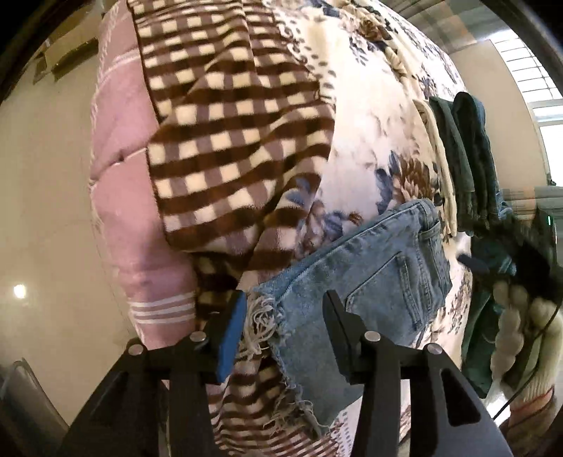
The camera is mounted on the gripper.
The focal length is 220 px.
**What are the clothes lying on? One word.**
Bed

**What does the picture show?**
A robot gripper is over a pair of frayed denim shorts lying on a bed with floral, checked and pink fabrics, with folded clothes nearby.

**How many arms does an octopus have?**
Eight arms

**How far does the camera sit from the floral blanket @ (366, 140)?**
It's 25.4 cm away.

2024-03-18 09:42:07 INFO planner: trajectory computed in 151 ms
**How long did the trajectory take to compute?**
The trajectory took 151 ms to compute.

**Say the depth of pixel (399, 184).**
Estimated at 28.9 cm.

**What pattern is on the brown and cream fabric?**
It has a checked pattern of brown and cream squares.

